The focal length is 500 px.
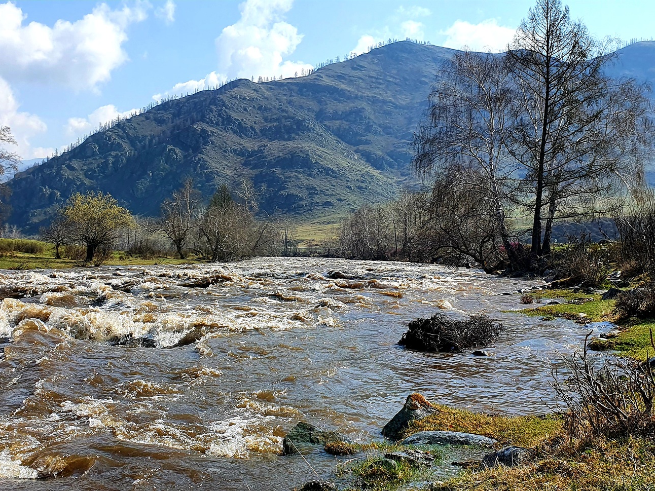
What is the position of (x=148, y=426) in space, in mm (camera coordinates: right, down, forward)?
(-2204, 2228, 6011)

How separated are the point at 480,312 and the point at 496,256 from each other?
676 inches

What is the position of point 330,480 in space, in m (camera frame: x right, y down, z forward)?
(0.02, 2.07, 4.38)

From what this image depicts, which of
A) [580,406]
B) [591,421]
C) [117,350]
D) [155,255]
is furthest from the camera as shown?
[155,255]

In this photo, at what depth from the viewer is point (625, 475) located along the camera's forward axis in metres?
3.20

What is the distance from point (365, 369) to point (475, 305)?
8.24m

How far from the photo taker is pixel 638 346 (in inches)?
322

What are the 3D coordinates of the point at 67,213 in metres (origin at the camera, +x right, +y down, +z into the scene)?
(-23.83, -2.95, 44.38)

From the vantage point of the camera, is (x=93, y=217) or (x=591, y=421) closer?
(x=591, y=421)

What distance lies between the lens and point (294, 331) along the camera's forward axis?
40.0 ft

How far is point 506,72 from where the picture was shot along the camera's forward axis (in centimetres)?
2690

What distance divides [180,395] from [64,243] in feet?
151

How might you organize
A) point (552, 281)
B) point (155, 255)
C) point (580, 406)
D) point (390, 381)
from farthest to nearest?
point (155, 255) > point (552, 281) > point (390, 381) > point (580, 406)

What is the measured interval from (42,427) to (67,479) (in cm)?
153

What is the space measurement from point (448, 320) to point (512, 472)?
7306mm

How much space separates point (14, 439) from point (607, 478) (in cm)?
575

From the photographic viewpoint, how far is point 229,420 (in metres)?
6.29

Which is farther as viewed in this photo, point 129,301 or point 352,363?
point 129,301

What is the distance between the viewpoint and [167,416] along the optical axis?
6.41m

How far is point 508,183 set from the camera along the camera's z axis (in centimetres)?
2842

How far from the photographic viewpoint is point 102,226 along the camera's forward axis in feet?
141

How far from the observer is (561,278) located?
20.4 metres

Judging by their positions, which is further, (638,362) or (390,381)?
(390,381)
